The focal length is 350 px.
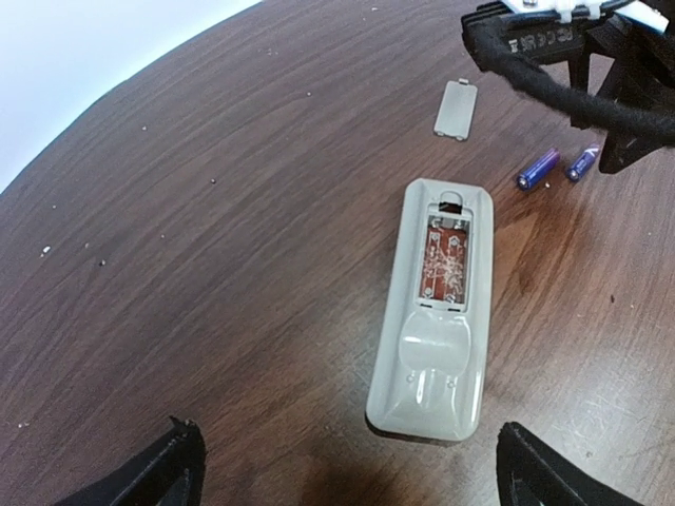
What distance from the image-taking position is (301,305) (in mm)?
182

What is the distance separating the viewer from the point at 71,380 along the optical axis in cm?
17.1

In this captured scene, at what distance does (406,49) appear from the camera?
11.22 inches

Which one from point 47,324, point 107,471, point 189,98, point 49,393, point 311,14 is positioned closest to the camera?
point 107,471

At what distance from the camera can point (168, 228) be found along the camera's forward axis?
21.4cm

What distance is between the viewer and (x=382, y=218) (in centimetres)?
20.1

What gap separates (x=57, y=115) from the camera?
0.30 metres

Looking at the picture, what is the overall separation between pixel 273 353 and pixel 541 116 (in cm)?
25.5

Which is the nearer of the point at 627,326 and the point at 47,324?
the point at 627,326

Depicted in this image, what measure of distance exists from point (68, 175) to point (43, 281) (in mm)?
117

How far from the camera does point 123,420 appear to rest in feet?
0.52

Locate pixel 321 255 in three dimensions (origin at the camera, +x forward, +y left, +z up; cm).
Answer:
(19.4, 1.4, 0.4)

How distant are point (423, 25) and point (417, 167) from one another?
0.21 m

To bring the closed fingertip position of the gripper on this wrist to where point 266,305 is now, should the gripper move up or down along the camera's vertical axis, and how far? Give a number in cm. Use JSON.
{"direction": "up", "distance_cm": 3.1}

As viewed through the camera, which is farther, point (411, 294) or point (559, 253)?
point (559, 253)

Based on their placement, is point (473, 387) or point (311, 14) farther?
point (311, 14)

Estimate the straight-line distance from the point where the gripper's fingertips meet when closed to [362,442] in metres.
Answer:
0.06

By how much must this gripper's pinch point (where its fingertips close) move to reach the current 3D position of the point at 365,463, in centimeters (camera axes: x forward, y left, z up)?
(5.0, -0.8, -3.7)

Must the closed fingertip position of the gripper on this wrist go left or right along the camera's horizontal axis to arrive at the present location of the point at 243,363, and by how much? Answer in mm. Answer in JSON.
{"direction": "left", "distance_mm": 53}

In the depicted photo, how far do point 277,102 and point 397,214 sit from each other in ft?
0.47

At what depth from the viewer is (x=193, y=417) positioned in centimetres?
15.8

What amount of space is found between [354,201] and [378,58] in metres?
0.16

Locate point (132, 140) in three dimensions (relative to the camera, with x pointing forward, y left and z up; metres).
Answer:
(0.266, 0.192, 0.110)

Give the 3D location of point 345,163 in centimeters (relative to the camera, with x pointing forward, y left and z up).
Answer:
(22.2, 0.1, 6.4)

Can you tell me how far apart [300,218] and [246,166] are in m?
0.06

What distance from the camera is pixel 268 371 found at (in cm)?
16.7

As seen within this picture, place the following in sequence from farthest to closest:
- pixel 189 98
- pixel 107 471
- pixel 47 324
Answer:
1. pixel 189 98
2. pixel 47 324
3. pixel 107 471
